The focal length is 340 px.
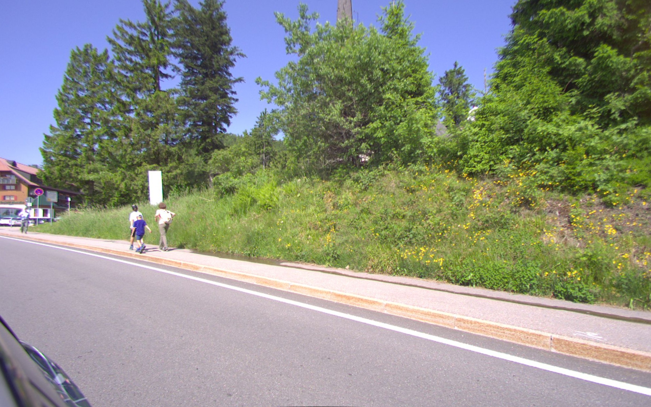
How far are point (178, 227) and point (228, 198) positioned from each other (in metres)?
2.48

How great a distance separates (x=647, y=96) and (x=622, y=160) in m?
1.57

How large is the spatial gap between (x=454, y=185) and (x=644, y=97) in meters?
4.51

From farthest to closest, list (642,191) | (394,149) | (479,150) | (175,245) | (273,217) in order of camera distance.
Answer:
1. (175,245)
2. (273,217)
3. (394,149)
4. (479,150)
5. (642,191)

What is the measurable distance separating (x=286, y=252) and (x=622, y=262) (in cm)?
735

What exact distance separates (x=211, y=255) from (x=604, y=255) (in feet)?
35.4

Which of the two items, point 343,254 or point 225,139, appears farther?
point 225,139

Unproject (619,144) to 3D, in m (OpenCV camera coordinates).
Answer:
(6.68, -1.26, 7.57)

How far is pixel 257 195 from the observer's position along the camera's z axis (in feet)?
44.3

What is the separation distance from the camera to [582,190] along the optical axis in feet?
23.5

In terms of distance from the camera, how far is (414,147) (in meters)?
10.5

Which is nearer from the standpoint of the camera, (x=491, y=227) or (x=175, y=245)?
(x=491, y=227)

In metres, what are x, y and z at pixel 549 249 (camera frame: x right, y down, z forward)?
(4.23, 0.84, 6.24)

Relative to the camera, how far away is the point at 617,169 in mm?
6967

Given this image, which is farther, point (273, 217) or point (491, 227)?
point (273, 217)

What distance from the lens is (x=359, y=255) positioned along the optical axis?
26.8ft

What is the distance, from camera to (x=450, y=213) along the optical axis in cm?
792

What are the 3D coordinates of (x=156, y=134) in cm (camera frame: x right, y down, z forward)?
(-1523, -615, 3137)

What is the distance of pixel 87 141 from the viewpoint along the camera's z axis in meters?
35.1

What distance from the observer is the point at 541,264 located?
5.76m

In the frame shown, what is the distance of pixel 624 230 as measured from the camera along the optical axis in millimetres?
5908

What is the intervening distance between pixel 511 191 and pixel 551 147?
1.44 metres

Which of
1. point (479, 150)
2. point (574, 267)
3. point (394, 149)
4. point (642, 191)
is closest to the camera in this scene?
point (574, 267)
